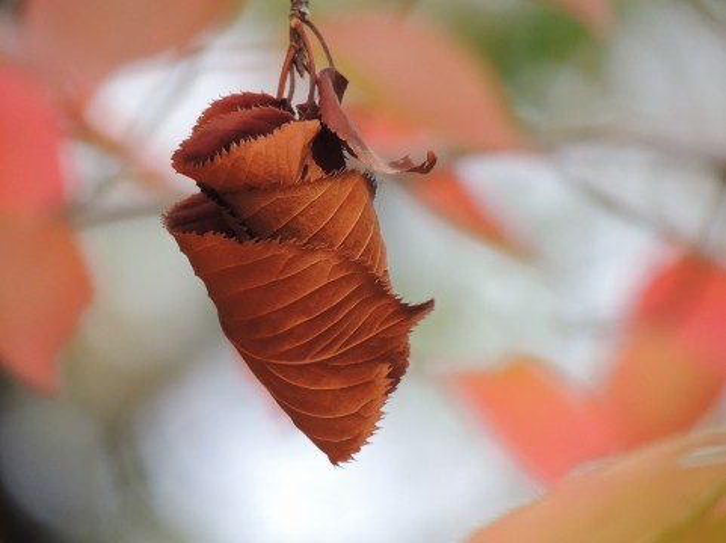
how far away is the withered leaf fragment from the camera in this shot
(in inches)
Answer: 10.4 inches.
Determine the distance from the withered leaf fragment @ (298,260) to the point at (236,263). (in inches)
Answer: 0.4 inches.
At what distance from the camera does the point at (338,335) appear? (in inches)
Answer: 10.7 inches.
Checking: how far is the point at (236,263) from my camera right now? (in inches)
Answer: 10.4 inches.
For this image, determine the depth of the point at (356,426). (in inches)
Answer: 10.8 inches.
